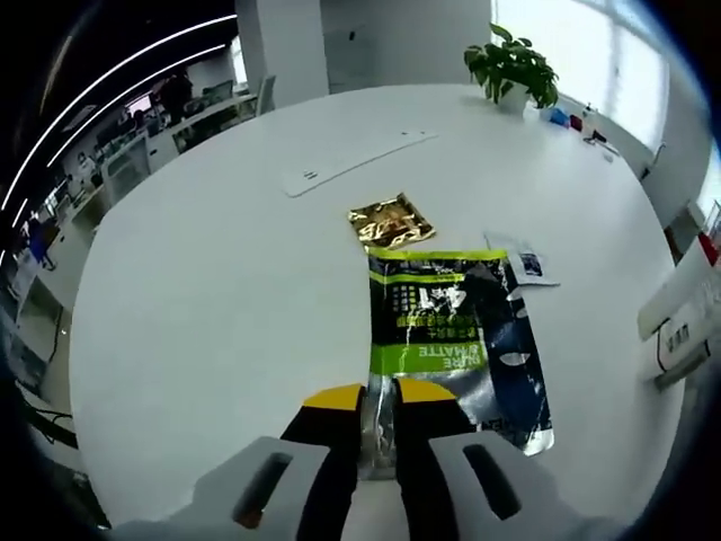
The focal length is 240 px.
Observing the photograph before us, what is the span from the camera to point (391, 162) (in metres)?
0.295

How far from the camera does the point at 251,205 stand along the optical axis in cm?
25.5

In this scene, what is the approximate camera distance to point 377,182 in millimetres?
263

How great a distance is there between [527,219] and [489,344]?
0.537ft

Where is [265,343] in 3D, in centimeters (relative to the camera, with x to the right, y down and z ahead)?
(-6.9, 4.9, 14.8)

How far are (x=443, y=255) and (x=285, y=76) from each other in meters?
2.789

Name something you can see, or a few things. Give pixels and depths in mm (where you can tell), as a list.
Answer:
- potted plant (513, 70)
- white table (214, 293): 176 mm
- gold sachet (391, 220): 214 mm
- small white sachet (522, 264): 176 mm
- long white strip (356, 161): 301 mm

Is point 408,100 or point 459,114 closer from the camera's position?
point 459,114

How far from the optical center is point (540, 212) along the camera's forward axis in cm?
22.3

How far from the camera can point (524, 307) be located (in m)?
0.150

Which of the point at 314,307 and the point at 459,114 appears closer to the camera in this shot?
the point at 314,307

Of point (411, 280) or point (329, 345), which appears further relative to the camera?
point (411, 280)

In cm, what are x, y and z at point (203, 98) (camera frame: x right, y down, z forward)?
(-222.2, -235.5, 203.4)

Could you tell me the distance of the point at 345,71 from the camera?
94.64 inches

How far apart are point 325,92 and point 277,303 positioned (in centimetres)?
302.3

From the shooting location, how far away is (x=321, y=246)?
0.202 meters

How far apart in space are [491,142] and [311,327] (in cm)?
44.2

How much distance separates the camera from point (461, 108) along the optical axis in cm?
55.0
